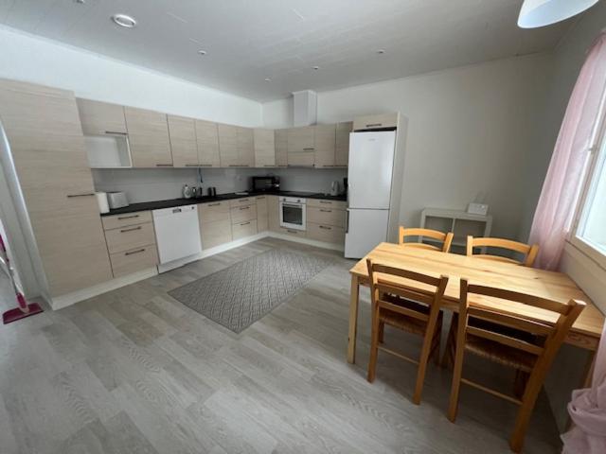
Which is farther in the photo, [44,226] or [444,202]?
[444,202]

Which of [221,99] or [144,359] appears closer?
[144,359]

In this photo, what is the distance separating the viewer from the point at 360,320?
2.25m

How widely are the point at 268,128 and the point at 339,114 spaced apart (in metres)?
1.62

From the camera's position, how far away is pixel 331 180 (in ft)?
14.4

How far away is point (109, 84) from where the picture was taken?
9.46 ft

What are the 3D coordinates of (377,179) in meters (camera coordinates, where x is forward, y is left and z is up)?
(3.31, -1.06, 0.68)

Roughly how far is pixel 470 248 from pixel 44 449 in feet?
9.73

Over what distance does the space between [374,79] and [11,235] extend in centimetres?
491

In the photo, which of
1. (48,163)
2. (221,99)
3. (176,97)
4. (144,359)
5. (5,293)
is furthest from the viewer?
(221,99)

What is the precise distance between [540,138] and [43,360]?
515cm

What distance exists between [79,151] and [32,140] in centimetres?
31

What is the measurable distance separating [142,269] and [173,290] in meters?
0.62

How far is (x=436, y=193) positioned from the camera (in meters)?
3.48

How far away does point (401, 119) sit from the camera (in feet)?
10.4

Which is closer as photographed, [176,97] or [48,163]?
[48,163]

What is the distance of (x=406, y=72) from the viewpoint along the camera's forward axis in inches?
128

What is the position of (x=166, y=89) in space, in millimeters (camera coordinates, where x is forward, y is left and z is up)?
(3438, 2029, 2043)

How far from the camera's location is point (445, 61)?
2.92 meters

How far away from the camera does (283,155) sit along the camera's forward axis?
14.6 ft

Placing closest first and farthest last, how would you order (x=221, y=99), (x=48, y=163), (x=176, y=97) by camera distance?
(x=48, y=163) < (x=176, y=97) < (x=221, y=99)

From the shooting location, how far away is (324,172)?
4461 mm
